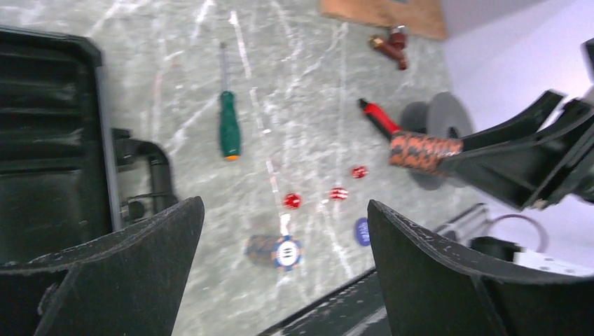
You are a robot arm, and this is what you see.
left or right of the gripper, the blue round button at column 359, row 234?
Right
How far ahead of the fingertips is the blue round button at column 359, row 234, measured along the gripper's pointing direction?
Approx. 15.8 cm
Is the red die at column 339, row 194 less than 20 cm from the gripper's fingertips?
No
